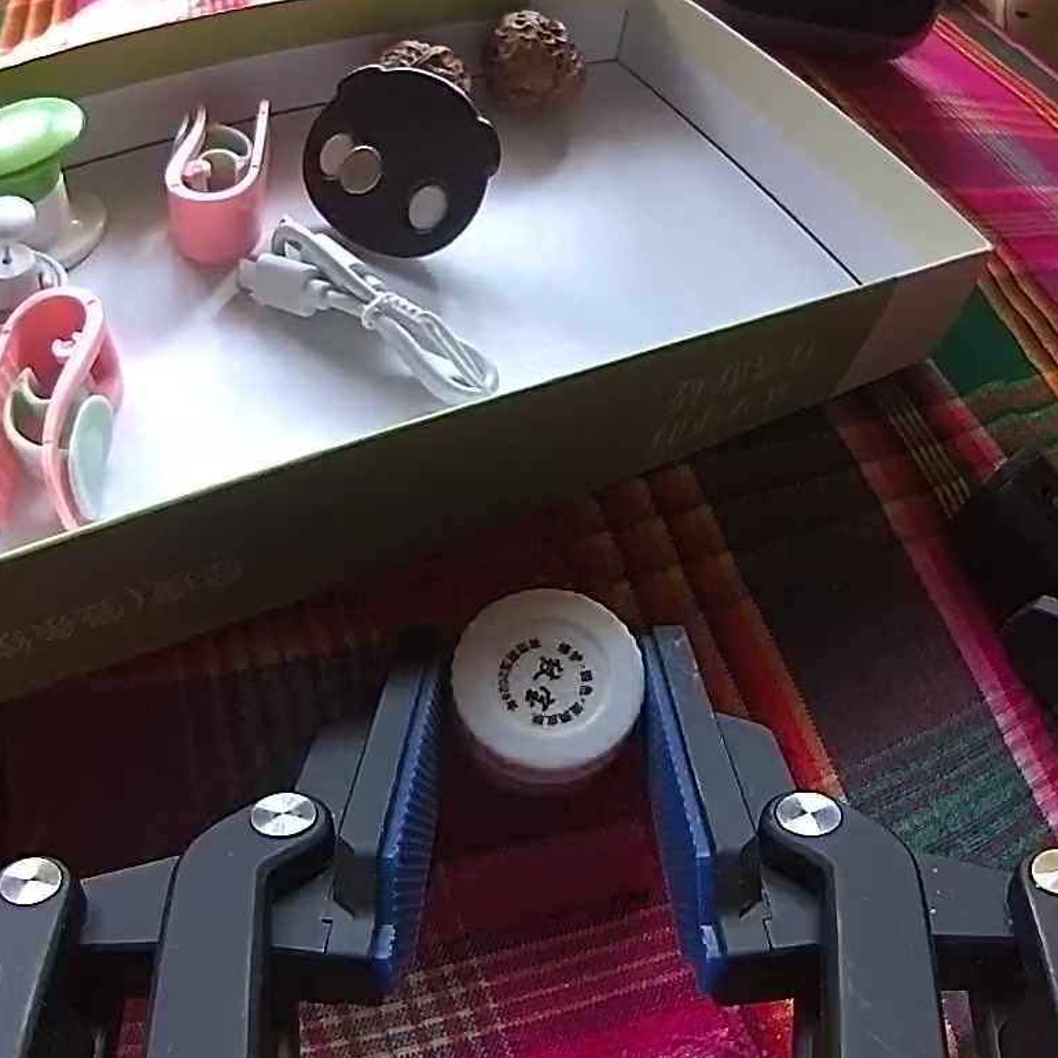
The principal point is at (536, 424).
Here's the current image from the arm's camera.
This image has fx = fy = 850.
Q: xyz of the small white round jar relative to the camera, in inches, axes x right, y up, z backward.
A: (0.0, -1.3, -4.4)
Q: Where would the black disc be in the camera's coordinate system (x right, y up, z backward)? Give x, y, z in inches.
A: (-1.2, 2.2, -6.9)
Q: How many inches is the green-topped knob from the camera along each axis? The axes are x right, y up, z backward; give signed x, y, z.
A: (-4.4, 2.4, -5.9)
